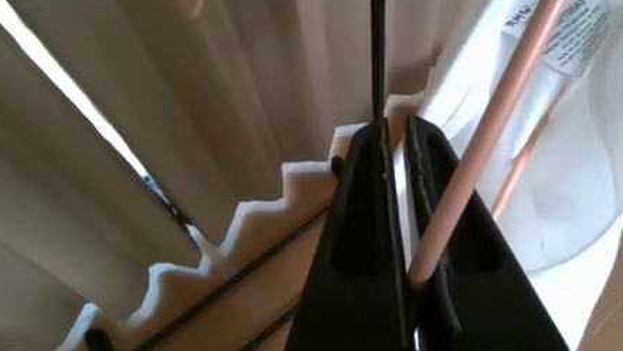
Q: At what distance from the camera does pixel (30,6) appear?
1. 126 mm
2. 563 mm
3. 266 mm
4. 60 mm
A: 2. 563 mm
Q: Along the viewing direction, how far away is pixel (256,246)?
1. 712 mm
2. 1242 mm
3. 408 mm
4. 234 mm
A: 2. 1242 mm
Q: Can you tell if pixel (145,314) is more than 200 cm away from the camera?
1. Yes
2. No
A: 2. No
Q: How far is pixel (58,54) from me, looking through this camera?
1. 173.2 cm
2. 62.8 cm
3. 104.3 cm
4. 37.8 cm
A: 2. 62.8 cm
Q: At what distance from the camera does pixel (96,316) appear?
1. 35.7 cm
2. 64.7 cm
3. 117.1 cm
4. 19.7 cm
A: 3. 117.1 cm
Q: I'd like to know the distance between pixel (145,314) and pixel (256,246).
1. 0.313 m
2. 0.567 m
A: 1. 0.313 m
